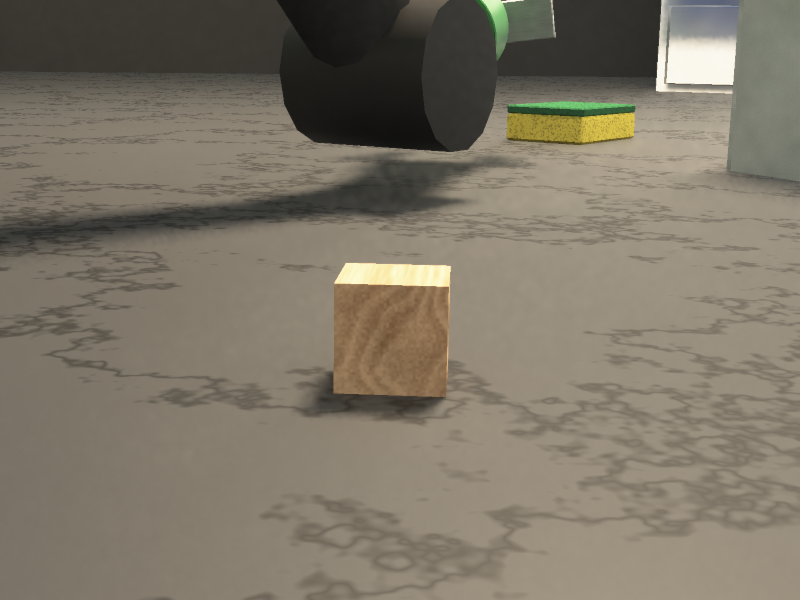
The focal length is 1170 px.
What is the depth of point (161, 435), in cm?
20.0
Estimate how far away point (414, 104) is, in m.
0.475
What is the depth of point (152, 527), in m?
0.162
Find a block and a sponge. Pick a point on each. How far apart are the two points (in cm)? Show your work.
Block: pixel (391, 329), depth: about 22.3 cm
Sponge: pixel (570, 122), depth: about 83.6 cm
Gap across the image: about 18.1 cm
Depth gap = 83.6 - 22.3 = 61.3 cm
Straight-line distance = sqrt(gap across the image^2 + depth gap^2) = sqrt(18.1^2 + 61.3^2) = 63.9 cm
